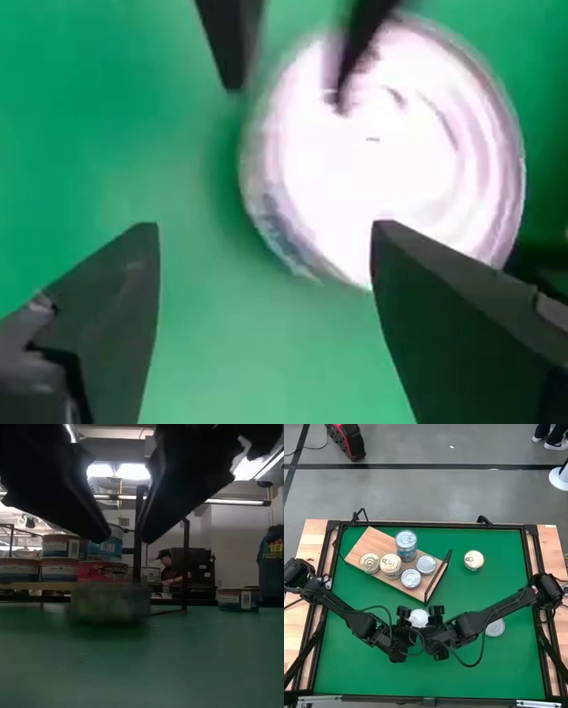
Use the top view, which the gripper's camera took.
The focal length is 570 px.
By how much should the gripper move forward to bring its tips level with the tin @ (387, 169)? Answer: about 5.7 cm
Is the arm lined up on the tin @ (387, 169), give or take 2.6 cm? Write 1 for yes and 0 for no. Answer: 0
